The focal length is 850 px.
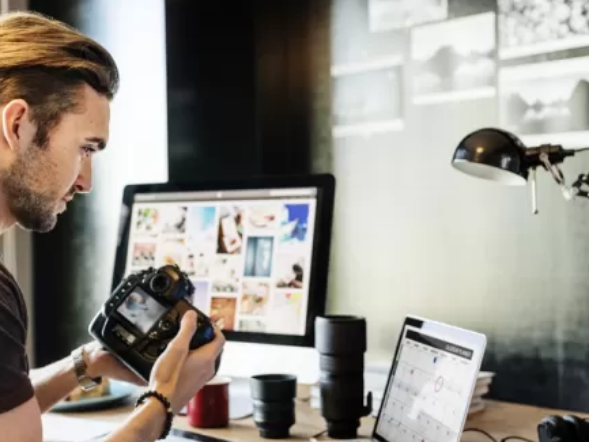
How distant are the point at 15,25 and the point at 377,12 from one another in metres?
0.95

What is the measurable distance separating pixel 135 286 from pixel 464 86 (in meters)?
0.82

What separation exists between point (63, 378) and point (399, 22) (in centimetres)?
101

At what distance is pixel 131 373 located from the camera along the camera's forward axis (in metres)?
1.35

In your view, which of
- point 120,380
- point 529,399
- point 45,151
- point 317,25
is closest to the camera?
point 45,151

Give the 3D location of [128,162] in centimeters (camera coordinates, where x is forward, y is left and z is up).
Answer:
(208, 41, 14)

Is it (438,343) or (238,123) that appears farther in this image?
(238,123)

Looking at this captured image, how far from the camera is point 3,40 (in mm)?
1061

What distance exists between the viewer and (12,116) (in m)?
1.02

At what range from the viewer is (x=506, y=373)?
166 cm

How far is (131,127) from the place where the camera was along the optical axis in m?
2.07

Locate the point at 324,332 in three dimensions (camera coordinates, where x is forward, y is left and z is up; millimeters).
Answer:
(1396, -49, -183)

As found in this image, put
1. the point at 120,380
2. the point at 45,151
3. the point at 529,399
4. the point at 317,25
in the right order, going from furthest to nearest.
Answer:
the point at 317,25 → the point at 529,399 → the point at 120,380 → the point at 45,151

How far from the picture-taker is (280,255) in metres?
1.56

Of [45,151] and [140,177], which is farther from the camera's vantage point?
[140,177]

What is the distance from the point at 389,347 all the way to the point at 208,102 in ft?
2.32

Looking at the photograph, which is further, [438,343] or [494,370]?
[494,370]

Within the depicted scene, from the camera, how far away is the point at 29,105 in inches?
40.9

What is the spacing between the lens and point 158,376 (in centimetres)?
111

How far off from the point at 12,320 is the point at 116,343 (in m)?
0.37

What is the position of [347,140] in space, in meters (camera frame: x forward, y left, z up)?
(1.91, -0.12, 0.18)

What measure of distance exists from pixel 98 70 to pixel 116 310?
36 cm

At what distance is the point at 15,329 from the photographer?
34.8 inches
